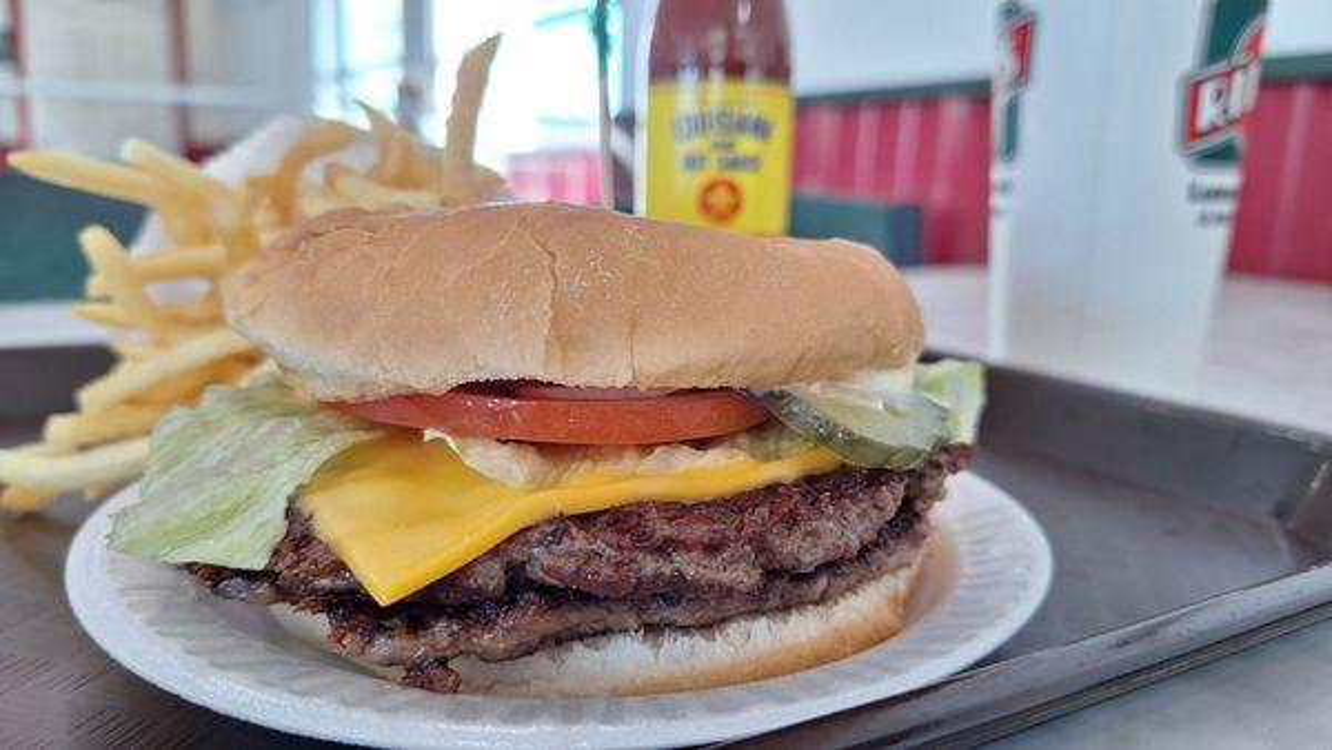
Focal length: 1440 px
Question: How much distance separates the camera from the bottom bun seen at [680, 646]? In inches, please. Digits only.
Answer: 9.1

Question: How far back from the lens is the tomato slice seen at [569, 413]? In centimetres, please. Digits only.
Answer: 22.8

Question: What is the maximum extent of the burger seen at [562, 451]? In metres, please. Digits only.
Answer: 0.131

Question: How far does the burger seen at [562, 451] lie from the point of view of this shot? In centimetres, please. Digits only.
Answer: 23.4

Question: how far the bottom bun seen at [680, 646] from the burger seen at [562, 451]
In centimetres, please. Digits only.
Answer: 3.7

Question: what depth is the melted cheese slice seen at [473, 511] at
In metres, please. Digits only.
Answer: 0.224

